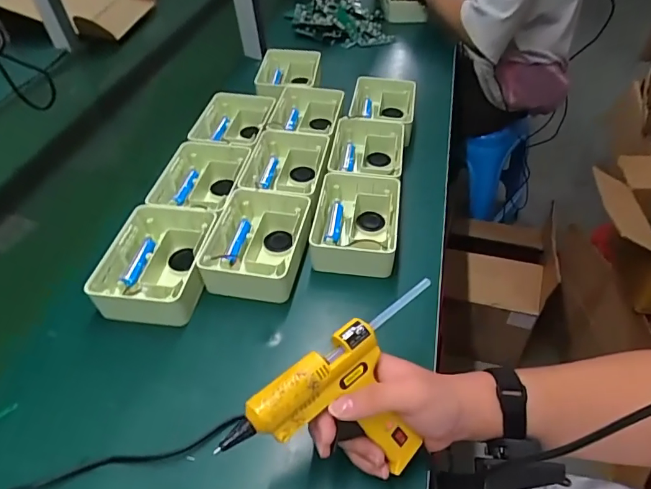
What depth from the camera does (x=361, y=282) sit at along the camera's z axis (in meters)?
0.572

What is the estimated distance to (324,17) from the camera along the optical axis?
104.9 cm

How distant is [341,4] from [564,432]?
1083 millimetres

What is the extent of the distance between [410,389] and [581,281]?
0.930 m

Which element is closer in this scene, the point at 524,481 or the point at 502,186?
the point at 524,481

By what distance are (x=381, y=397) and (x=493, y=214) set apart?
4.950 feet

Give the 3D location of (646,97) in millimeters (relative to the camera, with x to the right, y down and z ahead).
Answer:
(1156, -530, 1567)

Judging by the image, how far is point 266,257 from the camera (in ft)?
1.948

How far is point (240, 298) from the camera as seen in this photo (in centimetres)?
55.4

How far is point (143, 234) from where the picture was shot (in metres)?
0.600

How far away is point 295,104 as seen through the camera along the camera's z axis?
0.817 meters

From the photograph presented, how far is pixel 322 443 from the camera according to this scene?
359 millimetres

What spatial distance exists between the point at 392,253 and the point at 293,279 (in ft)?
0.390

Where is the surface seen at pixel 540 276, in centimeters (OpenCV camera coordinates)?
(53.3, 7.9, 110.0)

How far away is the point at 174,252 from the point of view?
596mm

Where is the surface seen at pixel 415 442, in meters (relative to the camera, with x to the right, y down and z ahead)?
(0.078, 0.169, 0.387)

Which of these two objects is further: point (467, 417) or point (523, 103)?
point (523, 103)

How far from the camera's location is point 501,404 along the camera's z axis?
0.389 meters

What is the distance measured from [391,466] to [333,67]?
2.939 feet

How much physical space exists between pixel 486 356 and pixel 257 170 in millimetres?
880

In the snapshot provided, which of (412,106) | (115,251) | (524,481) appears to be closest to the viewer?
(524,481)

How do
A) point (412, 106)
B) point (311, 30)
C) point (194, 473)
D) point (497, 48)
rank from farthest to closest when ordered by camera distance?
point (311, 30) > point (497, 48) > point (412, 106) > point (194, 473)
